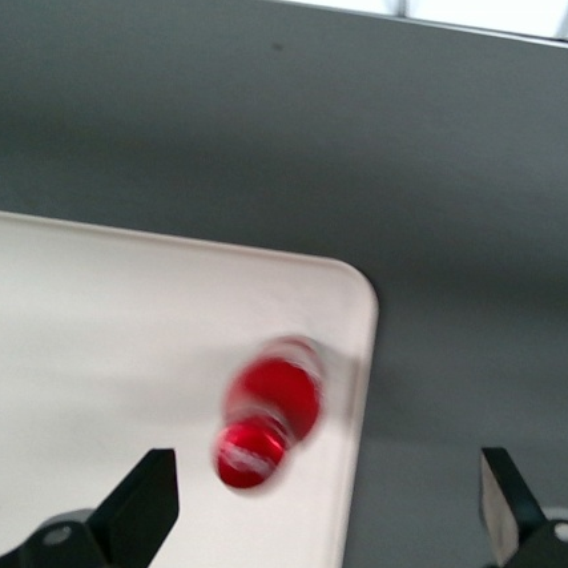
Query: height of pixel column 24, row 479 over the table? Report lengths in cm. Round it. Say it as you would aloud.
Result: zero centimetres
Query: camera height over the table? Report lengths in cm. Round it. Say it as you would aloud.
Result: thirty-eight centimetres
